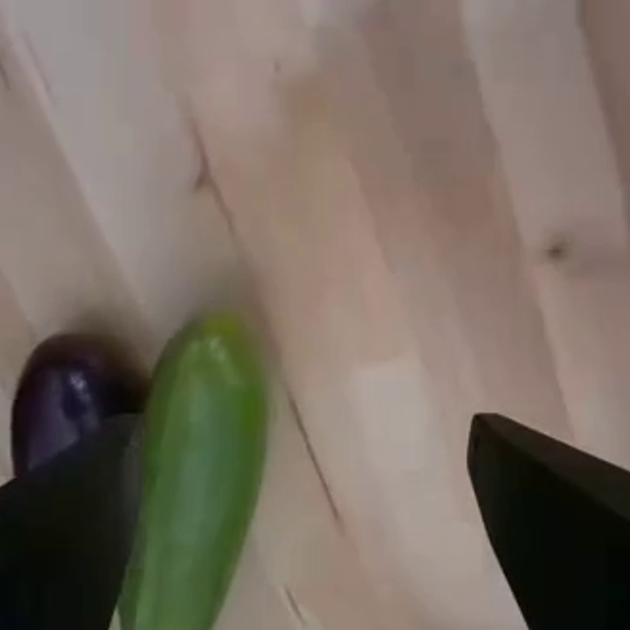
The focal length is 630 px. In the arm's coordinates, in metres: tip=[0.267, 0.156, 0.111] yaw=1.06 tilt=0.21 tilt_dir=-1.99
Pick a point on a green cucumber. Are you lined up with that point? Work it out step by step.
Green cucumber: at (194, 490)
Spot straight below the gripper: (361, 273)
Offset right in the image ≈ -0.050 m
Offset up in the image ≈ -0.068 m
Image right, in the arm's axes = (cos(yaw), sin(yaw)) = (cos(1.06), sin(1.06)) = (0.489, 0.872)
Image up, in the arm's axes = (-sin(yaw), cos(yaw)) = (-0.872, 0.489)
Move = offset right · image right + offset up · image up = -0.050 · (0.489, 0.872) + (-0.068) · (-0.872, 0.489) = (0.035, -0.077) m
Target = tip + move = (0.267, 0.156) + (0.035, -0.077) = (0.302, 0.079) m
Length of the move = √(0.035² + (-0.077)²) = 0.085 m
Lined up (within 0.02 m)? 0.085 ≥ 0.02, so no
